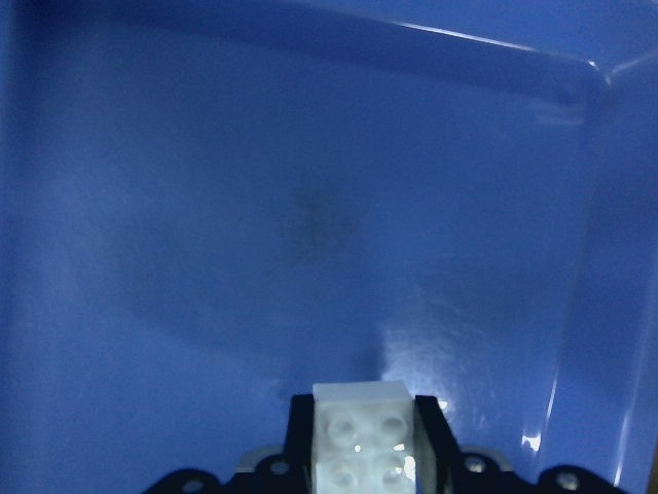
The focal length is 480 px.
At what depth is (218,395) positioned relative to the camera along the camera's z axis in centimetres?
18.1

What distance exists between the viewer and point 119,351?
0.176m

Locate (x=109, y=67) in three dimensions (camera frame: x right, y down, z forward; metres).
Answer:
(-0.077, -0.063, 0.166)

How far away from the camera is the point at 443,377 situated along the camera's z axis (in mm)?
188

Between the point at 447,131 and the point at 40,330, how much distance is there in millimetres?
167

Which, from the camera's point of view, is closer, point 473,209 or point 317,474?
point 317,474

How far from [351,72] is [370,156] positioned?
31mm

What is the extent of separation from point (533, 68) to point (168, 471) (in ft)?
0.677

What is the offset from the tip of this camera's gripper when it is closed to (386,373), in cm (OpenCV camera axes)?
(0.9, -0.9, 2.6)

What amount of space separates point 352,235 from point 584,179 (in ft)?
0.307

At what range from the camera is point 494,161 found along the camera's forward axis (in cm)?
18.2

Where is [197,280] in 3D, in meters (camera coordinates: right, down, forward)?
(-0.049, 0.012, 0.176)

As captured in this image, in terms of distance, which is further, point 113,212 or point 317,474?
point 113,212

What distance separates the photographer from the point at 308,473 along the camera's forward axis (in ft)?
0.383

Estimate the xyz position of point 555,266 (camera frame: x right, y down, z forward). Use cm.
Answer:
(8.8, 0.7, 18.8)

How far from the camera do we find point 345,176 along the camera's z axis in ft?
0.582

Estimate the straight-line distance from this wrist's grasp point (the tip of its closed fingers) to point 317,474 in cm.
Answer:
2.4

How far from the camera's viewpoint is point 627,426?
0.167m

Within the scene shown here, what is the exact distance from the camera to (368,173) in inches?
7.01

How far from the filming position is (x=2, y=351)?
17.2 centimetres

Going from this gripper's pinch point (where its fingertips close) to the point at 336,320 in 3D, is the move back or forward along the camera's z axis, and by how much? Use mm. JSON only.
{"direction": "forward", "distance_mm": 22}

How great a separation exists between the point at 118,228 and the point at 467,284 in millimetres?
132

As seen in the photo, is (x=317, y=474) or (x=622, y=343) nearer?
(x=317, y=474)

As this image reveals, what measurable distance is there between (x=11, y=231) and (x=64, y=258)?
20mm

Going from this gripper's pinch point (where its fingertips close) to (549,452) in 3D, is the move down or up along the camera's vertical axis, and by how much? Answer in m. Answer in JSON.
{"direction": "down", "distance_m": 0.025}
